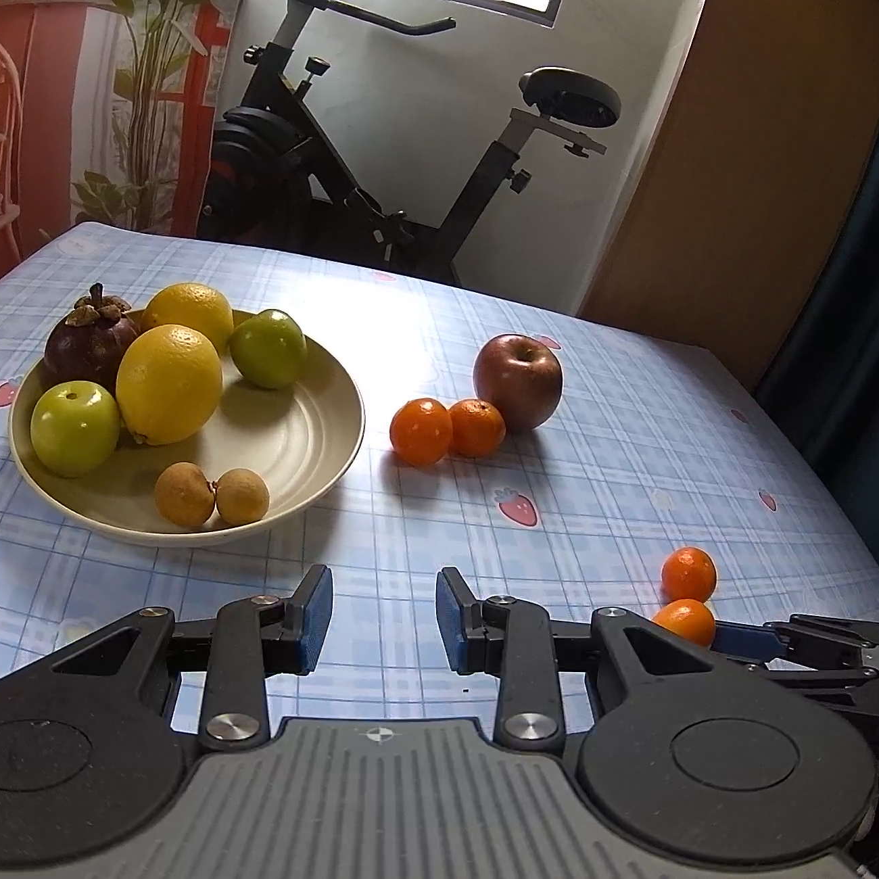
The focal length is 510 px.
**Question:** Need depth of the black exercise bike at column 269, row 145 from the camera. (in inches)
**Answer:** 39.0 in

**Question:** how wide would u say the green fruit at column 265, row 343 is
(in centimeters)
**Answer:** 4.4 cm

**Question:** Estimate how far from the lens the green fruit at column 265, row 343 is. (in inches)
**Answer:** 11.0 in

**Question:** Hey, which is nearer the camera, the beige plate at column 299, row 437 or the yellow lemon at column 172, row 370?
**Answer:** The yellow lemon

